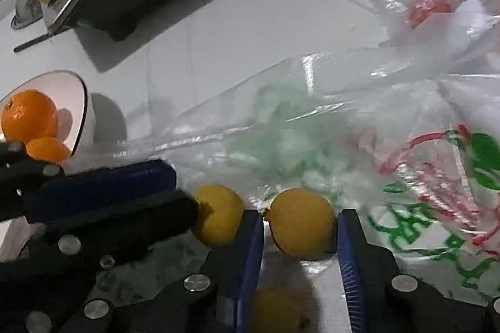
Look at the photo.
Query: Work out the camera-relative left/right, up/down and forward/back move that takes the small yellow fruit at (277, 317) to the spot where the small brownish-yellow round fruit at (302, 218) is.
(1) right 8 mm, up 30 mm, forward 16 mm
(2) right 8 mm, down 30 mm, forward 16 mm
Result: (1)
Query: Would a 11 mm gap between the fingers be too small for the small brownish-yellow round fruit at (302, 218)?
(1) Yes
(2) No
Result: (1)
